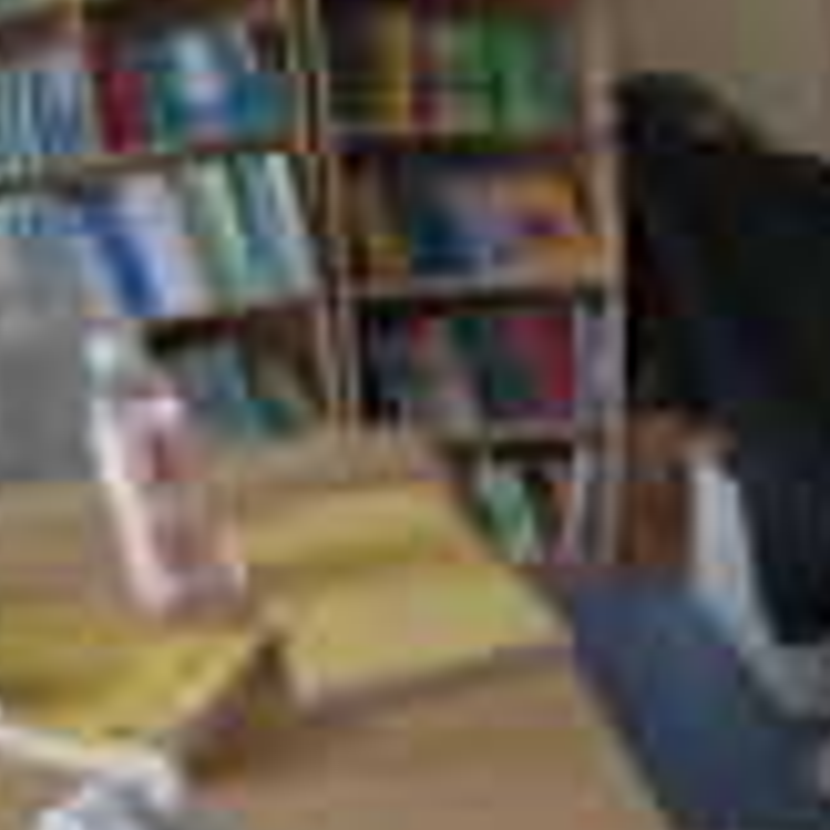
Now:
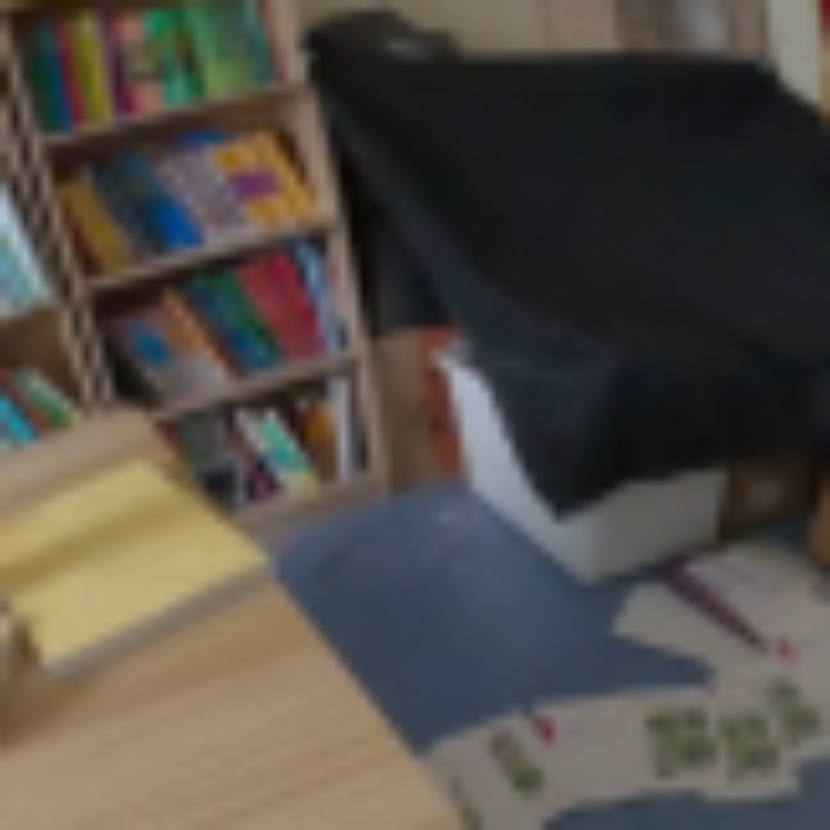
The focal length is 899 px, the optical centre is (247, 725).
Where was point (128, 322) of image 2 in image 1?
[387, 338]
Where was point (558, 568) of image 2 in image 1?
[764, 695]
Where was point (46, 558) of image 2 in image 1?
[307, 568]
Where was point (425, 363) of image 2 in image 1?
[675, 453]
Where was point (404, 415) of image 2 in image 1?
[641, 500]
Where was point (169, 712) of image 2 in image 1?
[435, 787]
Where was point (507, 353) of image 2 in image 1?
[764, 463]
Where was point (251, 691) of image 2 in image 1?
[535, 787]
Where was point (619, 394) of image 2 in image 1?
out of view
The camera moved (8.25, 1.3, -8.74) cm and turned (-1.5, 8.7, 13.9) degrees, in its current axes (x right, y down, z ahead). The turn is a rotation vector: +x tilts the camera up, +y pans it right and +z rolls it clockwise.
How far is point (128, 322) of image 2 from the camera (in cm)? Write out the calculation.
Match in image 1: (387, 338)
Lens distortion: too large to triangulate
Depth by eye ≈ 181.3 cm
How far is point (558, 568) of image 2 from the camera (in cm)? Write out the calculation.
Match in image 1: (764, 695)
Lens distortion: too large to triangulate
Depth by eye ≈ 178.9 cm
